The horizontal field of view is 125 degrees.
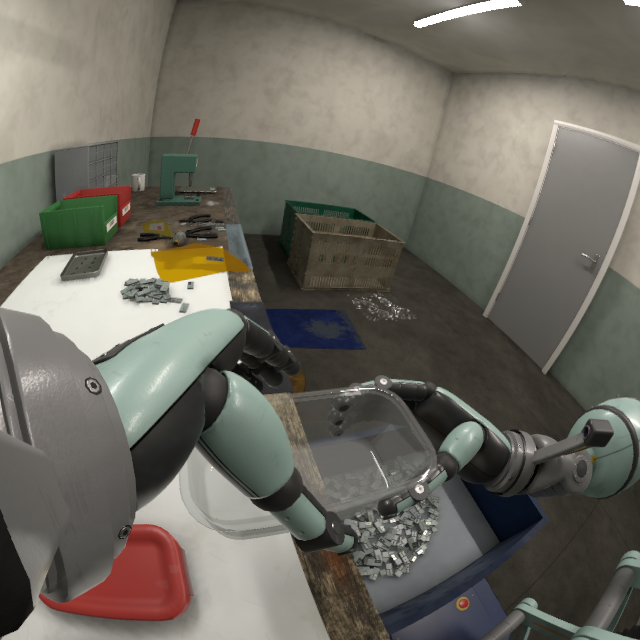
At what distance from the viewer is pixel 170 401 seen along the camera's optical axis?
63 mm

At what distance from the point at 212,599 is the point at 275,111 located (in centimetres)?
331.0

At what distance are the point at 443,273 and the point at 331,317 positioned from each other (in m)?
1.967

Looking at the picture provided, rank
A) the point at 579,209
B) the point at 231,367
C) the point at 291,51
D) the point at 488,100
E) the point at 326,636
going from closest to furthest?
the point at 231,367 < the point at 326,636 < the point at 579,209 < the point at 291,51 < the point at 488,100

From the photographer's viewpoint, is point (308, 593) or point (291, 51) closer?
point (308, 593)

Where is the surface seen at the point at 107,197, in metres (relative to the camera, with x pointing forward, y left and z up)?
(0.728, 0.695, 0.400)

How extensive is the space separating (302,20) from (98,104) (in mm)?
2340

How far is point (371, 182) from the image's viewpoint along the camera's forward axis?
127.74 inches

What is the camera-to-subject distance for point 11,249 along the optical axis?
54.2cm

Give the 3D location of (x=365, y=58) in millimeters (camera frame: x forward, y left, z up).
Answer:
(2287, -496, 2853)

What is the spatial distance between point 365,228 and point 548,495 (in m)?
2.710

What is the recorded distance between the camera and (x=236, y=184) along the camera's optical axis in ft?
9.153

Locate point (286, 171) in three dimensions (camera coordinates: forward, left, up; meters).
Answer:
(2.878, 0.360, 1.598)

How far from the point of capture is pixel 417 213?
365.0 cm

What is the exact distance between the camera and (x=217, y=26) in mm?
1688

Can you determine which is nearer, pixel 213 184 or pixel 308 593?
pixel 308 593

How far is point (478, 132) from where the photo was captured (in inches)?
97.74

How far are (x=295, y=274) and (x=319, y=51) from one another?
241.6 centimetres

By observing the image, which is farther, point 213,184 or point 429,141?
point 429,141

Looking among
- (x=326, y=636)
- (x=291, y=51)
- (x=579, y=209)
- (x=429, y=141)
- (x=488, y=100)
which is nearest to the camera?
(x=326, y=636)

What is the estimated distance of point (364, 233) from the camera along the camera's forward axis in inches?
106.92

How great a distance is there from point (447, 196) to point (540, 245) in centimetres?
145.3

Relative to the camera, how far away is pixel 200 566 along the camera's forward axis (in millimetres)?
194
